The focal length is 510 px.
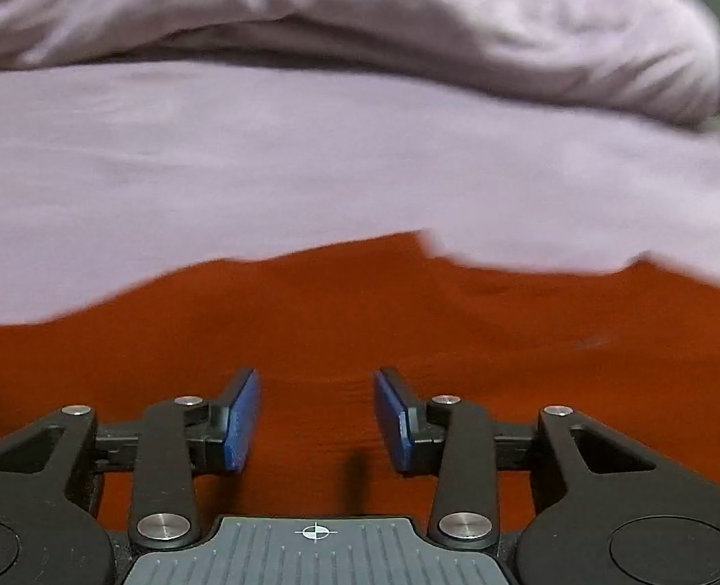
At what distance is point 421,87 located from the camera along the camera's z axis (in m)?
0.57

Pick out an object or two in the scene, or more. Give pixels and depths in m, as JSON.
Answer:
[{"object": "rumpled lilac duvet", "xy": [278, 1], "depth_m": 0.535}, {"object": "red-orange garment", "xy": [380, 321], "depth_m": 0.248}, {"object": "lilac bed sheet", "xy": [174, 159], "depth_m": 0.365}]

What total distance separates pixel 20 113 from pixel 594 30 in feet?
2.47

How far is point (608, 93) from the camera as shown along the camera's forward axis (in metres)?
0.62

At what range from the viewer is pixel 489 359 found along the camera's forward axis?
23.6 cm

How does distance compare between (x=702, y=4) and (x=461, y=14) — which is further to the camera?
(x=702, y=4)

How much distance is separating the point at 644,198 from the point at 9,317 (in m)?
0.51

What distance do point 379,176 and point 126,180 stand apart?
18.7cm

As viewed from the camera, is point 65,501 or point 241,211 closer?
point 65,501

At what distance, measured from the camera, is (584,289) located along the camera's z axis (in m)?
0.29

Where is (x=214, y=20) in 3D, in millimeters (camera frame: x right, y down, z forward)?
(-173, -331, 543)

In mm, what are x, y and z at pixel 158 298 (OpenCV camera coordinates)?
(-95, 4, 231)

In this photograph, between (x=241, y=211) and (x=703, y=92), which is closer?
(x=241, y=211)

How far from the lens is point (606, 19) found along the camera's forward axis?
63.4cm

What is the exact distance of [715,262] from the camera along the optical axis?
0.36 m

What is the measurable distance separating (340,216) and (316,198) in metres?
0.03

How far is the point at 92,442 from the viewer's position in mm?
86

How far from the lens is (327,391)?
21.1 centimetres
